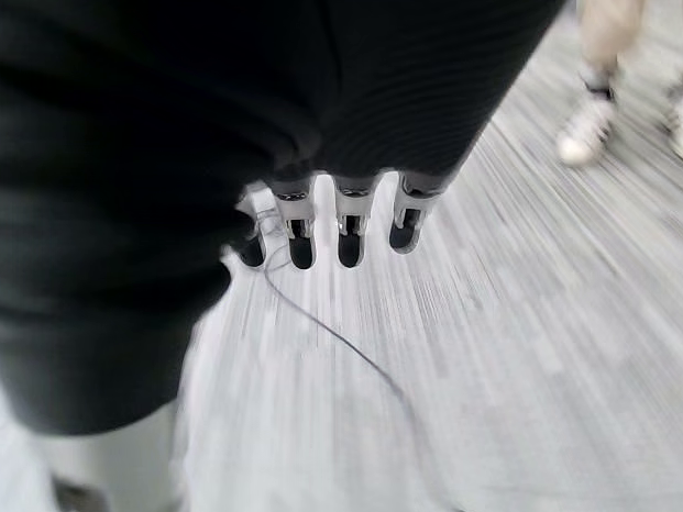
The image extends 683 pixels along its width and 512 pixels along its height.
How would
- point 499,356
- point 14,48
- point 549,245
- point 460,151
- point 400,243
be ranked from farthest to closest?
1. point 549,245
2. point 499,356
3. point 400,243
4. point 460,151
5. point 14,48

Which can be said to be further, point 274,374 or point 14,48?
point 274,374

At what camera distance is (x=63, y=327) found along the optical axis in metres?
0.051

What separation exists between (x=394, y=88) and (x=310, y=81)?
0.057 ft

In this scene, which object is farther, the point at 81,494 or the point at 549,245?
the point at 549,245

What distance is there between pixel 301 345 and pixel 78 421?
729 mm

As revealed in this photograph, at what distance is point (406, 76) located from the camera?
0.065 m

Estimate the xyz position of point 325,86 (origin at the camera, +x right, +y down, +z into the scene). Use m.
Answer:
(-0.003, -0.029, 0.062)

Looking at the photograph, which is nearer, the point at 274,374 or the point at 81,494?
the point at 81,494

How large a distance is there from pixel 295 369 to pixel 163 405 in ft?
2.285

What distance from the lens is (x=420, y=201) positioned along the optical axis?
0.163 meters

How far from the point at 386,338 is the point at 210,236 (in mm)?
714

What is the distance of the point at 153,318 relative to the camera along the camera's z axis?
0.060 metres

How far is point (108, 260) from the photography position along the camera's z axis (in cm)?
5.3

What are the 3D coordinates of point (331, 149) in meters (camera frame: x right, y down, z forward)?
(-0.002, -0.025, 0.085)

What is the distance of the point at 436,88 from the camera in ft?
0.228

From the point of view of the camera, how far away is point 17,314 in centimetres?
4.9

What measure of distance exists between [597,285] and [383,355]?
451 millimetres

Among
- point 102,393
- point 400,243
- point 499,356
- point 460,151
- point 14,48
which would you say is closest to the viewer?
point 14,48

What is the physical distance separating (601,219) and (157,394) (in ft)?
3.247

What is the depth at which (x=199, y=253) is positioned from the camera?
0.202 ft

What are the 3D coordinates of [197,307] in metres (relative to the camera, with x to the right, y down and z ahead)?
(-0.029, 0.010, 0.068)

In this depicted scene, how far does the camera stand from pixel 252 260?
0.833 feet
